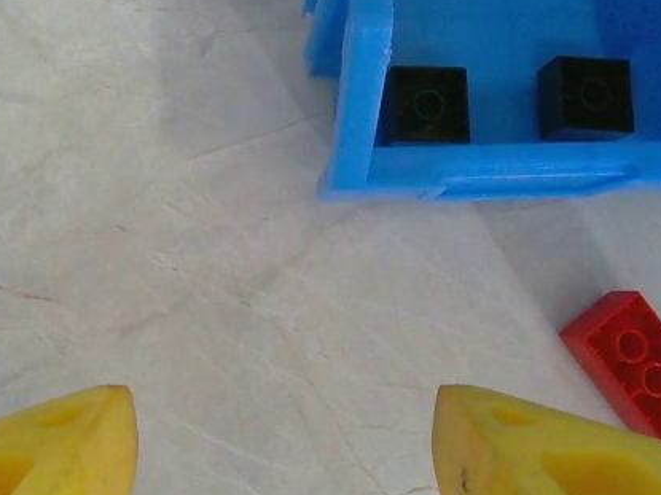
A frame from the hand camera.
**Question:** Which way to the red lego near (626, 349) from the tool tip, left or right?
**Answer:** From what I can see, right.

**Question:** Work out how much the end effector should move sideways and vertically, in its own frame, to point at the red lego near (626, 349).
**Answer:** It's 0.139 meters right and 0.097 meters down in the gripper's frame.

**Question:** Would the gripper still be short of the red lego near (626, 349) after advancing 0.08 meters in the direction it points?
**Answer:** Yes.

